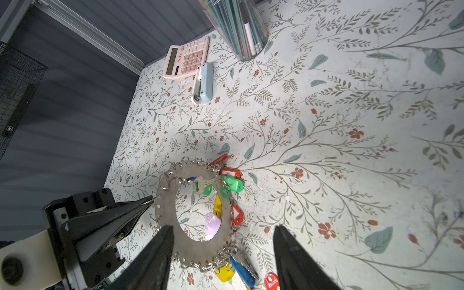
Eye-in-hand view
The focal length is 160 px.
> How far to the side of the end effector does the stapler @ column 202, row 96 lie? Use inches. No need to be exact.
Left 2 in.
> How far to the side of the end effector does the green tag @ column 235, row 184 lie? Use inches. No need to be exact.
Right 1 in.
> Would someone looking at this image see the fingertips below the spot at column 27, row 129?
Yes.
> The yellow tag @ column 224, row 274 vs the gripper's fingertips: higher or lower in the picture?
Lower.
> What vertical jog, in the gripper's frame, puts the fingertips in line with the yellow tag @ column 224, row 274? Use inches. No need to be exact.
Down 8 in.
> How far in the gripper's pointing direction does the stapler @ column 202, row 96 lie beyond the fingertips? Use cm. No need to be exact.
Approximately 34 cm.
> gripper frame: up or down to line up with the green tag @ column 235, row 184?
Down.
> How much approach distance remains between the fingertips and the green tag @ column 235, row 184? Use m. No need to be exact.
Approximately 0.17 m.
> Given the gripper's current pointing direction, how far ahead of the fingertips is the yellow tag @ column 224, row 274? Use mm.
Approximately 79 mm.
